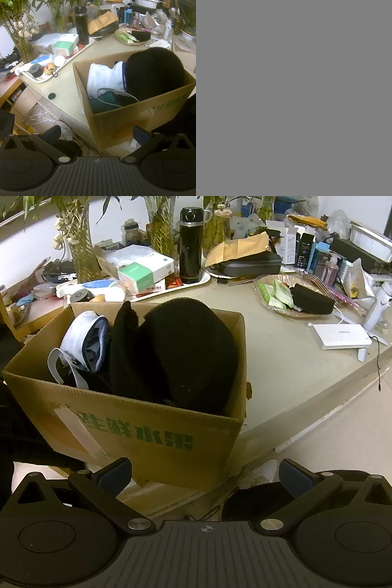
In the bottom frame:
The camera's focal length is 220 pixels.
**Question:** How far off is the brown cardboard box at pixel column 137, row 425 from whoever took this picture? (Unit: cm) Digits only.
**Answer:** 18.9

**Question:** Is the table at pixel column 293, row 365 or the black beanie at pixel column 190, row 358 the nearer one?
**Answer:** black beanie

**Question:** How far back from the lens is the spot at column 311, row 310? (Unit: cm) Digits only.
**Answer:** 53.5

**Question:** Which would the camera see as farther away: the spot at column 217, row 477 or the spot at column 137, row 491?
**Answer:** spot at column 137, row 491

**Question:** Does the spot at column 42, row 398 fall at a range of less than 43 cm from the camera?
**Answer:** Yes

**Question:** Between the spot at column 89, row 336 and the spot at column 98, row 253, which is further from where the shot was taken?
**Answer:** spot at column 98, row 253

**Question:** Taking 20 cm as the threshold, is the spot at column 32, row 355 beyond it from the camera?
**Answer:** Yes

